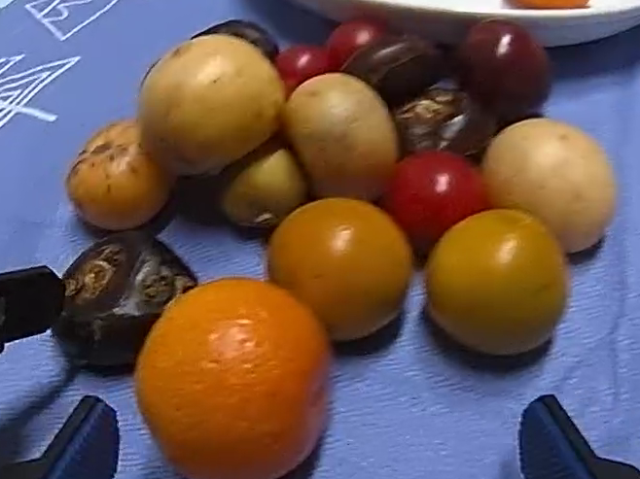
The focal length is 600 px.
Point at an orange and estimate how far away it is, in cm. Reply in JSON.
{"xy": [234, 383], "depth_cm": 11.8}
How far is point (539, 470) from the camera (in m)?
0.103
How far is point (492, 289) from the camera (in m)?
0.139
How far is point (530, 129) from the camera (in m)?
0.174
